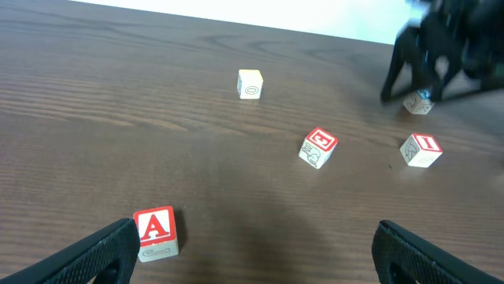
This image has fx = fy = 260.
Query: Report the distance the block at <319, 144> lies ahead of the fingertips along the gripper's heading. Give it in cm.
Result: 18.5
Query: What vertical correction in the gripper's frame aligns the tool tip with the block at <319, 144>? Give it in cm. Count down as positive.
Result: +5.6
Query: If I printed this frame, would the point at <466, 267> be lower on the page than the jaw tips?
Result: yes
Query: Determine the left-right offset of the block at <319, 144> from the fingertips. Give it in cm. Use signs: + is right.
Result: +7.3
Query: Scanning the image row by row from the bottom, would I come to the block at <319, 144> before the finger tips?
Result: no
